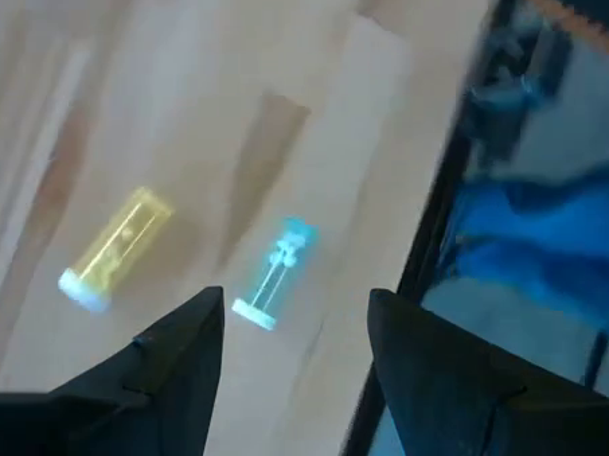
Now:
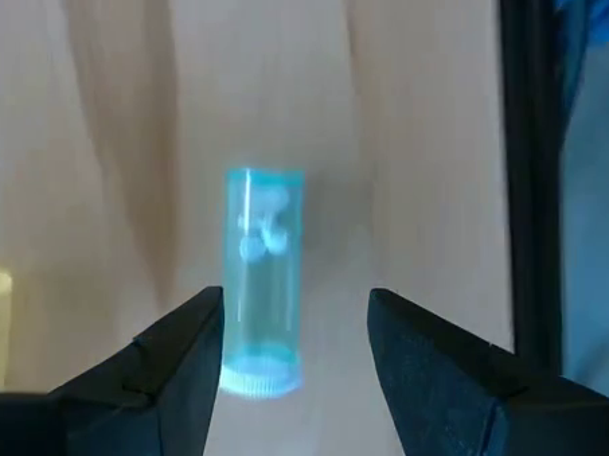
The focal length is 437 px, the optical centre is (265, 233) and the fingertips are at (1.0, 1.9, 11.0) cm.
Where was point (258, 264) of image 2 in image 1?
[276, 267]
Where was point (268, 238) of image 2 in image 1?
[287, 257]
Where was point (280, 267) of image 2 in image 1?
[286, 273]
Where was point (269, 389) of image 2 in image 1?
[266, 326]
